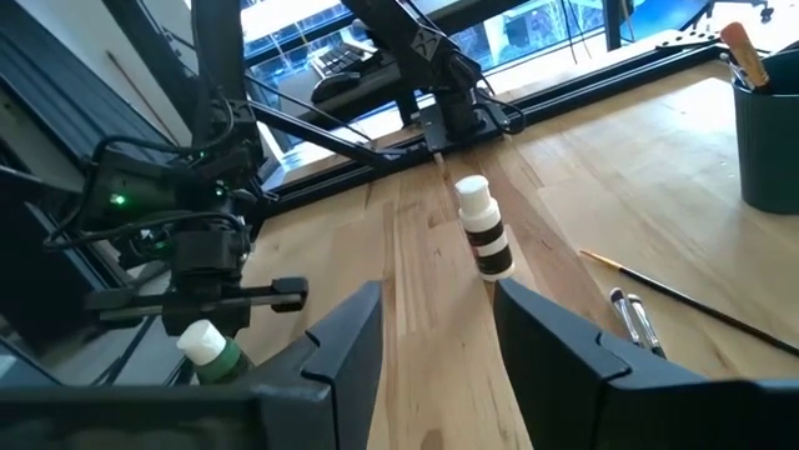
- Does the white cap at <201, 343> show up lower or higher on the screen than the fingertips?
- Lower
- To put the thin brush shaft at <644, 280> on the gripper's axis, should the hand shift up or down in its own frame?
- Down
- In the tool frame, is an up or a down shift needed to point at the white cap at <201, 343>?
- Down
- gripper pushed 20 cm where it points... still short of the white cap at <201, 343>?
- Nope
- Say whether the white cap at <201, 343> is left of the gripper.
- Yep
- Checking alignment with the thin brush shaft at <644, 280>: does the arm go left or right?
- Right
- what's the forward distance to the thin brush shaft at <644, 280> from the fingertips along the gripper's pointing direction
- 0.185 m
